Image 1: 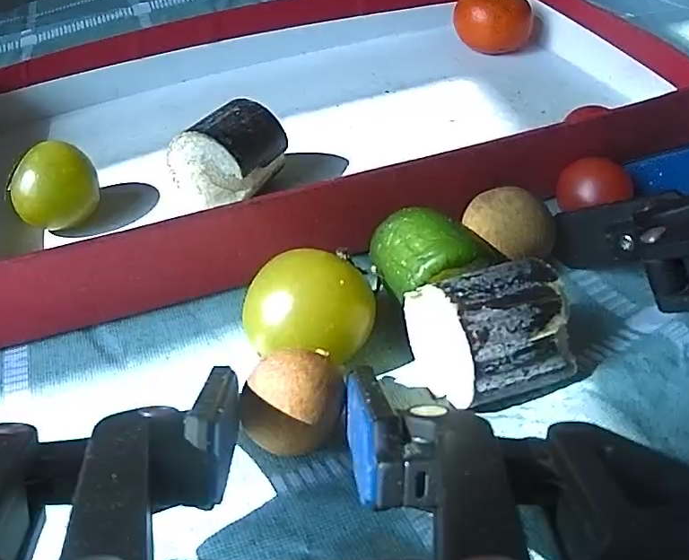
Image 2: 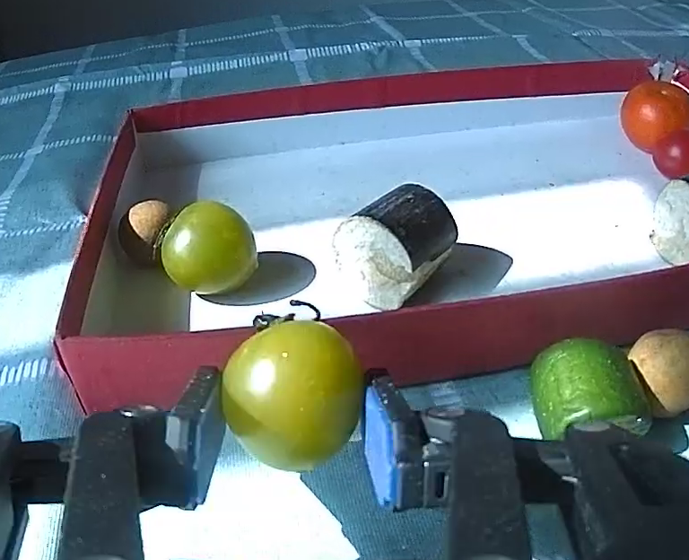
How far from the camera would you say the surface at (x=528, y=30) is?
Roughly 53.4cm
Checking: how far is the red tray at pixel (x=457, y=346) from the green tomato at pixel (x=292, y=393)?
Roughly 7.5cm
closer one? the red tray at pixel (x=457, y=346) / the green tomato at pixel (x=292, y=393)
The green tomato
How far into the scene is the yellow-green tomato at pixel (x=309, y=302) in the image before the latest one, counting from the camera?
Roughly 17.0cm
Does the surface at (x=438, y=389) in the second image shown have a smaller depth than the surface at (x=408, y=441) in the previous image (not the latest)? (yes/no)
No
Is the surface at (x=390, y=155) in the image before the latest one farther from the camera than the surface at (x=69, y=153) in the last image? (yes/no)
No
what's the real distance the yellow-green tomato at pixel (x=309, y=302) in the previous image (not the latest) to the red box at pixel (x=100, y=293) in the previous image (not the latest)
Roughly 6.9cm
